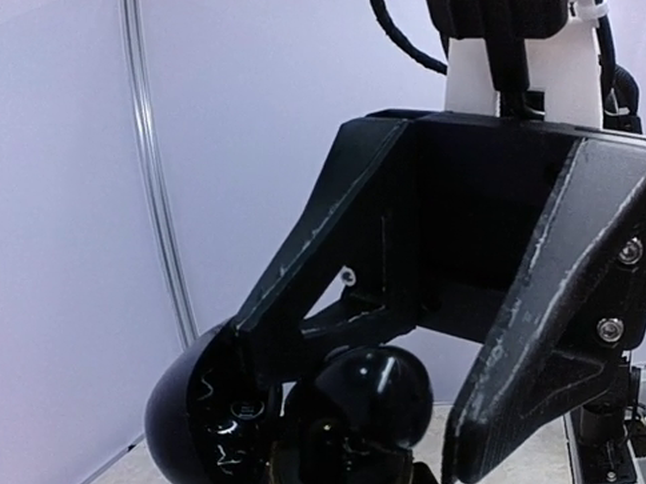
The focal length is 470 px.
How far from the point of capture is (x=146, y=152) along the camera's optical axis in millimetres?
915

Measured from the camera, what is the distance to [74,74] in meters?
0.747

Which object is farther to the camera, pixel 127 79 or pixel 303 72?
pixel 127 79

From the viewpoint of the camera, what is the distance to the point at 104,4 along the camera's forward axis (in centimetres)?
81.7

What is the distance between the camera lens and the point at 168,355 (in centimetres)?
93.2

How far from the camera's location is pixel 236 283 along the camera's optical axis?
924mm

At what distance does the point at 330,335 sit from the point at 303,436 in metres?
0.035

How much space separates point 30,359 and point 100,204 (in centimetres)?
31.2

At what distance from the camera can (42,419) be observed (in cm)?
61.6

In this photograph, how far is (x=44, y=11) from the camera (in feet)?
2.208

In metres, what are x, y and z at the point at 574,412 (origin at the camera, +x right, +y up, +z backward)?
(0.377, -0.256, -0.607)

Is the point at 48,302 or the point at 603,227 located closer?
the point at 603,227

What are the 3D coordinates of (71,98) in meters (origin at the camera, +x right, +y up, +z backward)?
(-0.455, 0.261, -0.744)

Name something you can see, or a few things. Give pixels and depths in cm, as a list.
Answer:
- case lid (192, 424): 8.6 cm
- glossy black earbud (375, 384): 7.3 cm

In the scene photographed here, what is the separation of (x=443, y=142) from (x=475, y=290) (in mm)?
42

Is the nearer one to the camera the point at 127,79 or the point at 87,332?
the point at 87,332

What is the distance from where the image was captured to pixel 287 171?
33.14 inches

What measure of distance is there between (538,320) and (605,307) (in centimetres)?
5.3
